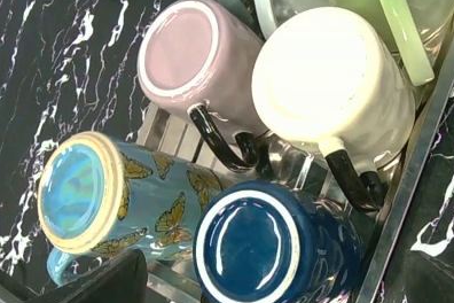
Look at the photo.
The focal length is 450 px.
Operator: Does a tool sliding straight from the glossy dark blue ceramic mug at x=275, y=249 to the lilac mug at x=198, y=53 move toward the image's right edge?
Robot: no
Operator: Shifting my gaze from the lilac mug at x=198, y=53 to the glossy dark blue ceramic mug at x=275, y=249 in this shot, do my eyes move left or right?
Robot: right
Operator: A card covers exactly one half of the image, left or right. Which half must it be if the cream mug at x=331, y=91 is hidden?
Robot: right
